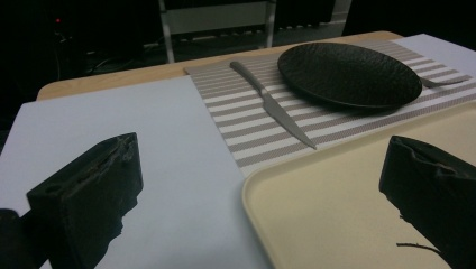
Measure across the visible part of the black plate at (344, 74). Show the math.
Real span ≈ 20.4 cm
Edge pixels: (279, 61), (421, 89)
Span in the image = √((421 - 279)² + (89 - 61)²) = 145 px
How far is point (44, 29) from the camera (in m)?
1.073
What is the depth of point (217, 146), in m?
0.273
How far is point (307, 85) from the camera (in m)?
0.349
